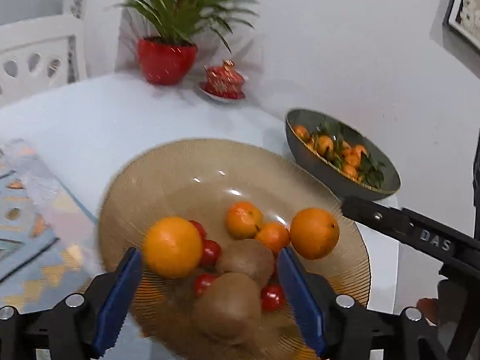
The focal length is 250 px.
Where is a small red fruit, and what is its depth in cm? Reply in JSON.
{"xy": [211, 253], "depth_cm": 24.5}
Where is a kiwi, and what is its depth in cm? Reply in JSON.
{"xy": [227, 312], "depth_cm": 16.8}
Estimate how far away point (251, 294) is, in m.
0.179
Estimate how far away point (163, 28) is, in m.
0.511
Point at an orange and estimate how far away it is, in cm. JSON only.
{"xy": [172, 248], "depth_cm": 21.2}
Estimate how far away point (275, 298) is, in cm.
22.3
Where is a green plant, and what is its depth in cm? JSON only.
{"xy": [182, 8], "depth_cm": 46.2}
